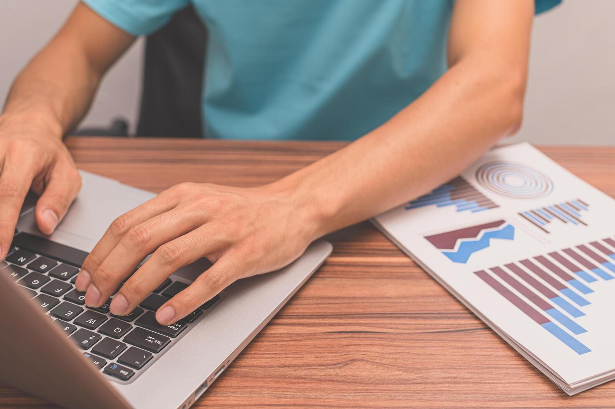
1. Say the depth of the black key seen at x=50, y=248. Report lengths in centimeters.
57.8
2. Could you estimate how far the dark chair seen at x=170, y=82 is from the camera (centimeters)?
99.5
